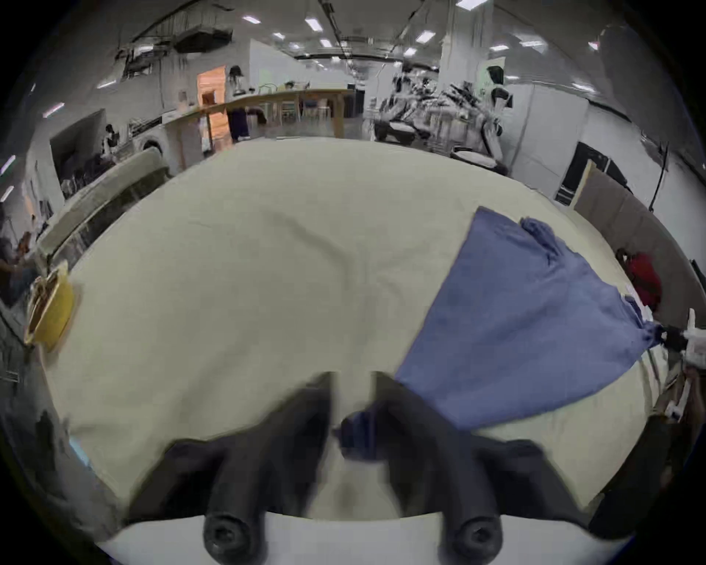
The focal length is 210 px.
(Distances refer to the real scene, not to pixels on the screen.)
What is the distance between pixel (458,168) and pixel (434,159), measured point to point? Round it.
Approx. 9 centimetres
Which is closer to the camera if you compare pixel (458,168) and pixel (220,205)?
Pixel (220,205)
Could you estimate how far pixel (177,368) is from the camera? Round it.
Approx. 13 centimetres
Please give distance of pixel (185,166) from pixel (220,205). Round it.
Approx. 217 centimetres
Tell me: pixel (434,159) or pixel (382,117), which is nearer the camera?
Pixel (434,159)
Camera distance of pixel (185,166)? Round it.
Approx. 146 centimetres
